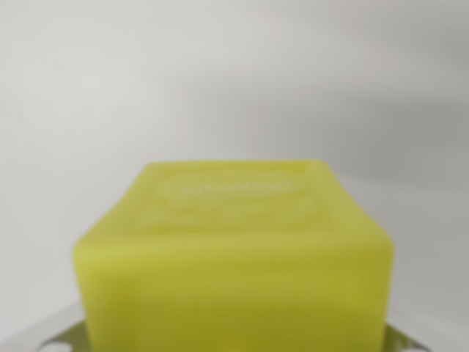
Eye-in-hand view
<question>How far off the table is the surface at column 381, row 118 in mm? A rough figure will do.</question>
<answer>approx. 0 mm</answer>
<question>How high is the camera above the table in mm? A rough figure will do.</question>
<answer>approx. 273 mm</answer>
